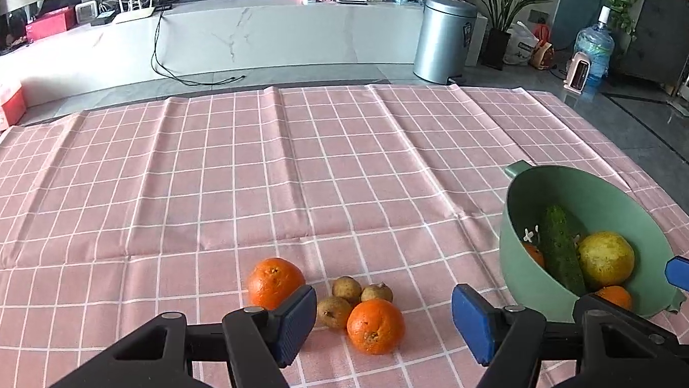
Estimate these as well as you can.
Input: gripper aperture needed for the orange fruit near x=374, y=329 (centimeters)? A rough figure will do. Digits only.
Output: 4
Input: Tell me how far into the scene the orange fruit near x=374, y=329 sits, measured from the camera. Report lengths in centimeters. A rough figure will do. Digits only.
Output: 26
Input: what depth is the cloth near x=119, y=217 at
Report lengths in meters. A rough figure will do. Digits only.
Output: 0.34
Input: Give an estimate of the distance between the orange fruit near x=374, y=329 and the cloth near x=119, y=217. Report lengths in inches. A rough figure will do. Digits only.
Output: 12
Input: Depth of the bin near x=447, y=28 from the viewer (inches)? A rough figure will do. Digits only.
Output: 62
